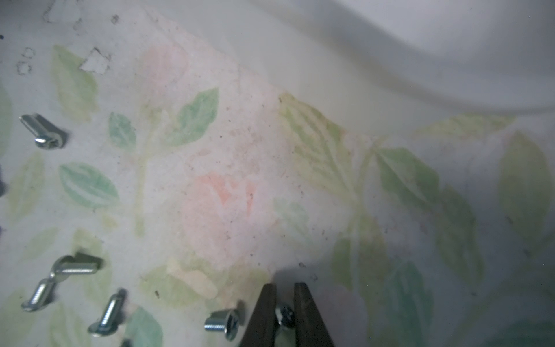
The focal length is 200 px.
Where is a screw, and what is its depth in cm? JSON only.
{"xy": [222, 321], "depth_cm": 9.7}
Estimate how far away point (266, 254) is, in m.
0.101
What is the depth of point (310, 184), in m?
0.102
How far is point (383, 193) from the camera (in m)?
0.100
